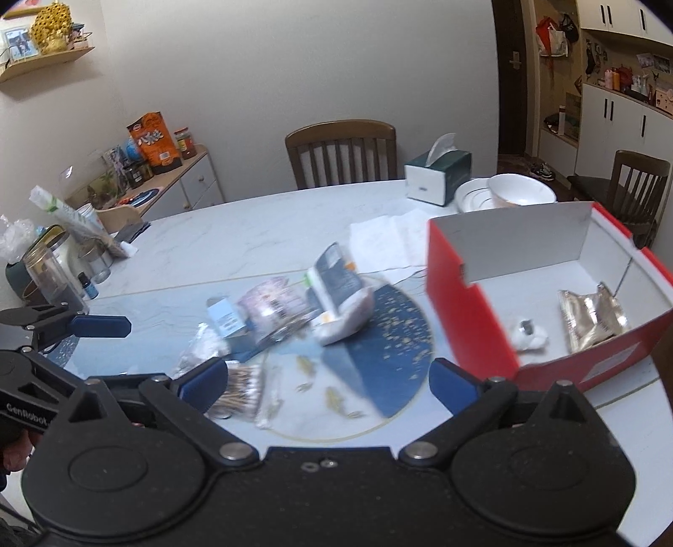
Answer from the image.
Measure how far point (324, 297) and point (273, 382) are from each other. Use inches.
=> 4.8 in
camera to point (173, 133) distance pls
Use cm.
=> 114.7 cm
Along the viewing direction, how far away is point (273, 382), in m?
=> 0.333 m
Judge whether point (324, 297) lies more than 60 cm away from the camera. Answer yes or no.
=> no
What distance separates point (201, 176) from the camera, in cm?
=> 114.2 cm
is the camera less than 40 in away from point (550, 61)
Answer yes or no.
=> no
